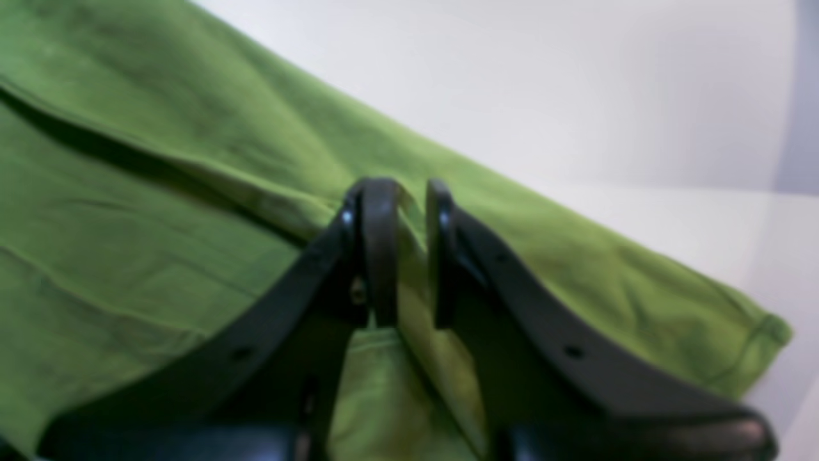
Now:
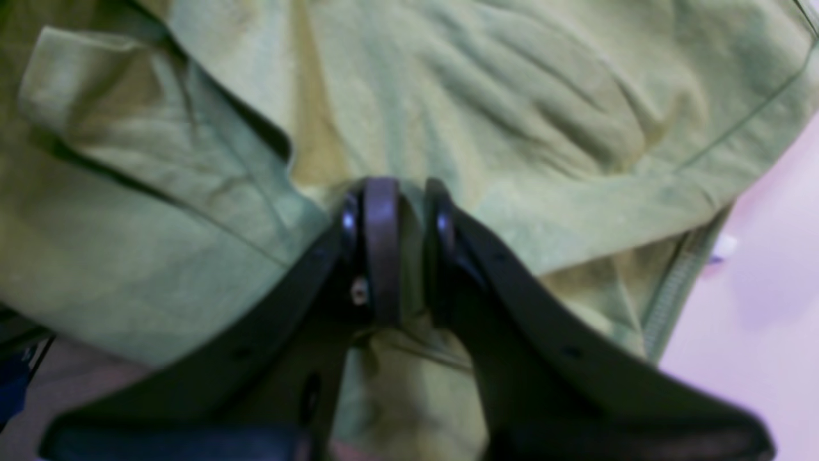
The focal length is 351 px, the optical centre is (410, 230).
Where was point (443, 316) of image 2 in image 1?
on the gripper
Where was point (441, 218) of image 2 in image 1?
on the gripper
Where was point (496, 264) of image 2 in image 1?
on the gripper
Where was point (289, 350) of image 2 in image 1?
on the gripper
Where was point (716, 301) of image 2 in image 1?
out of view
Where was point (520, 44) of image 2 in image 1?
hidden
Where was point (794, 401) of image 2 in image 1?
out of view
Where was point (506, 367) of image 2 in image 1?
on the gripper
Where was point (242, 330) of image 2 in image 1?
on the gripper
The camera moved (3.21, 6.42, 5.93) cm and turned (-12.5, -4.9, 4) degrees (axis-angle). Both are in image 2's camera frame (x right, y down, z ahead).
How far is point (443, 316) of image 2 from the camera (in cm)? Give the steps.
Match in image 1: it moves with the camera, so can't triangulate
Depth by eye ~ 9.8 cm
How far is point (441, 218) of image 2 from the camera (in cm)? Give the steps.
Match in image 1: it moves with the camera, so can't triangulate
Depth by eye ~ 9.3 cm
